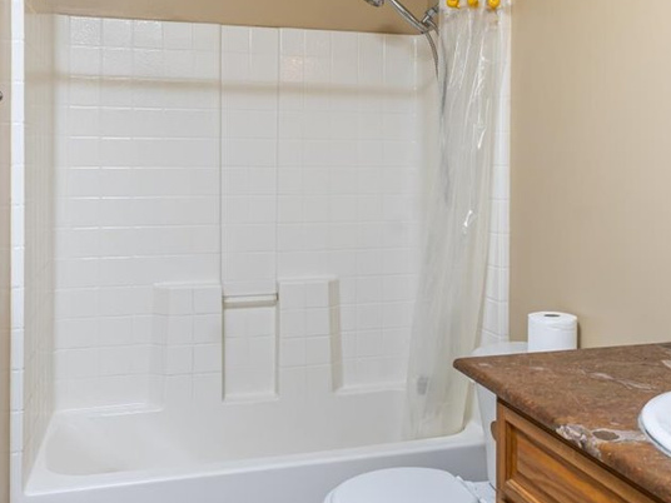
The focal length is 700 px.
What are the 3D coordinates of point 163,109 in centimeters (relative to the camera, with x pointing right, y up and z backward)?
(-65, 53, -271)

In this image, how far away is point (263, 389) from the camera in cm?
282

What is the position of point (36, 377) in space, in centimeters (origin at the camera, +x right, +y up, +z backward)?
(-94, -40, -224)

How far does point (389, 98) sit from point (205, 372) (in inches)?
52.7

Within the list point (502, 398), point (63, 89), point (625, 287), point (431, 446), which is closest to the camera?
point (502, 398)

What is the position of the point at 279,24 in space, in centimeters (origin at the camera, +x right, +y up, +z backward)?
(-22, 90, -285)

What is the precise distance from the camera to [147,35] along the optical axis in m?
2.69

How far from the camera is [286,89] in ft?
9.29

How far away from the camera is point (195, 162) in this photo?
275 cm

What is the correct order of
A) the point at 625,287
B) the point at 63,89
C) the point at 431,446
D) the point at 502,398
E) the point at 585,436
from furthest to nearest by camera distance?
the point at 63,89 > the point at 431,446 > the point at 625,287 > the point at 502,398 > the point at 585,436

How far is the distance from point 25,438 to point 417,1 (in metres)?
2.25

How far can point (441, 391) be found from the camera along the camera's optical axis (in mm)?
2359

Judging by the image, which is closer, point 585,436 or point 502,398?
point 585,436

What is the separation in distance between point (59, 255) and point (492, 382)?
194 cm

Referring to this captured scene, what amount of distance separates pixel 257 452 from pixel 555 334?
142 cm

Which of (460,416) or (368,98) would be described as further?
(368,98)

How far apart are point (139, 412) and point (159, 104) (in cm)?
116

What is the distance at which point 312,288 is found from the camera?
2.85m

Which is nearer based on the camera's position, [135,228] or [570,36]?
[570,36]

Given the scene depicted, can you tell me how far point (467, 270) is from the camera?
2.28 m

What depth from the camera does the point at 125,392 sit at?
2.69m

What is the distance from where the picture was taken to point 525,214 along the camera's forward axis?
2.16 meters

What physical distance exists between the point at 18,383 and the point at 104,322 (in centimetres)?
69
